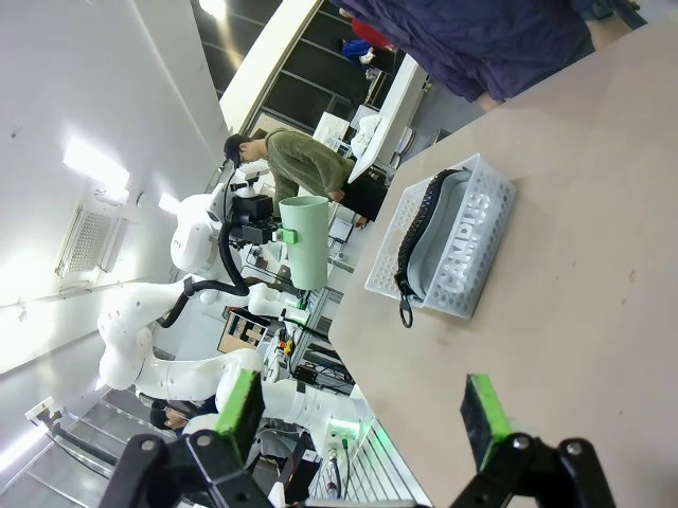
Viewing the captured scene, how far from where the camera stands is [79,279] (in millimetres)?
2466

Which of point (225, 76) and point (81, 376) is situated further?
point (225, 76)

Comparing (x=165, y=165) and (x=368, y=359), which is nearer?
(x=368, y=359)

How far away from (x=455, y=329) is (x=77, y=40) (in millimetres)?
2189

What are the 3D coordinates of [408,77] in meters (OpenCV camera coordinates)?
(0.351, -0.943, 1.797)

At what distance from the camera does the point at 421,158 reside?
0.99 meters

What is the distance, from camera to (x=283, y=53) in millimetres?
5123

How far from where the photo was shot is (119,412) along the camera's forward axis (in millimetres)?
3385

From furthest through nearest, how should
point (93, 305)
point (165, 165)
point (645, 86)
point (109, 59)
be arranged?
point (165, 165) → point (93, 305) → point (109, 59) → point (645, 86)

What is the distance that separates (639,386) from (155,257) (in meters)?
4.52

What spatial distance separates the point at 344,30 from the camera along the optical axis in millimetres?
5320

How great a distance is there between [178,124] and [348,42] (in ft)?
10.49

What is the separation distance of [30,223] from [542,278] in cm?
241.7

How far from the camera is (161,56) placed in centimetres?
235.2

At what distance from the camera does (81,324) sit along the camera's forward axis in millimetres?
2736

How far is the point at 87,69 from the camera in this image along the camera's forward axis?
1645mm

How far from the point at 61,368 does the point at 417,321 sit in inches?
128.56

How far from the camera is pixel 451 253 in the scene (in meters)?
0.46

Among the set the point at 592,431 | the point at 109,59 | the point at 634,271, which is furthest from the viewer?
the point at 109,59

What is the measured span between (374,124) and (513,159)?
5.519 ft

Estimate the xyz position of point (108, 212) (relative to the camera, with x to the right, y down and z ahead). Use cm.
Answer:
(-175.9, -37.6, 254.6)

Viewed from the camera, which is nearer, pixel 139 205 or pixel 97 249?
pixel 97 249

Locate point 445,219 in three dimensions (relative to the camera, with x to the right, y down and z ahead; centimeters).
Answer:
(14.0, -5.6, 49.3)
